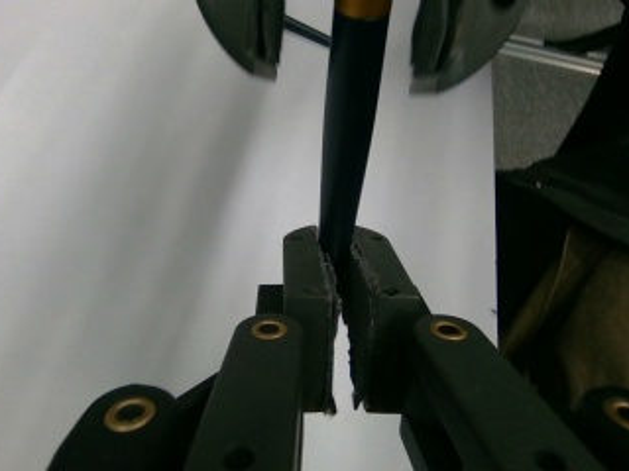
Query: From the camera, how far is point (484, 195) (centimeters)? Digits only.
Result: 22.9
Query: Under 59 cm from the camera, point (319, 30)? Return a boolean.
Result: true
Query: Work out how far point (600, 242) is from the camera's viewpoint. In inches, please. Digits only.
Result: 12.5
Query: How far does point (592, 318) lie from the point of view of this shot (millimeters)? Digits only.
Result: 275
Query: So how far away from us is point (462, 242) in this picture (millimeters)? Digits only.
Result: 215
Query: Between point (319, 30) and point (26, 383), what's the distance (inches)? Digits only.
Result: 9.8
